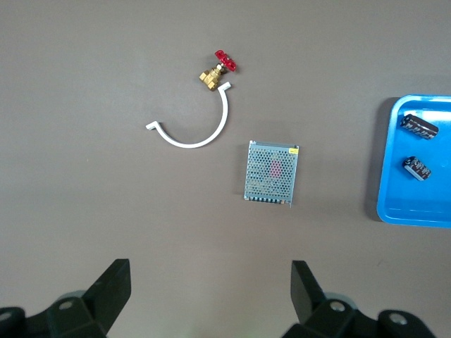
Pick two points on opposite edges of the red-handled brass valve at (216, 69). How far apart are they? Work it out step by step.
Physical size ≈ 6.9 cm
Endpoints: (204, 82), (228, 58)
Apparent size = √((228 − 204)² + (82 − 58)²) = 34 px
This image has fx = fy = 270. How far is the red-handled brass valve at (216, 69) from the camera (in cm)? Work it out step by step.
Depth = focal length × physical size ÷ apparent size = 270 × 6.9 ÷ 34 = 54.8 cm
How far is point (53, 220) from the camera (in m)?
0.652
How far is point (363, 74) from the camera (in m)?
0.552
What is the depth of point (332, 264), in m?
0.622
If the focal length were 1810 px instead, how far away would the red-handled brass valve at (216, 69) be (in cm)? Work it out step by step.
Depth = focal length × physical size ÷ apparent size = 1810 × 6.9 ÷ 34 = 367.3 cm
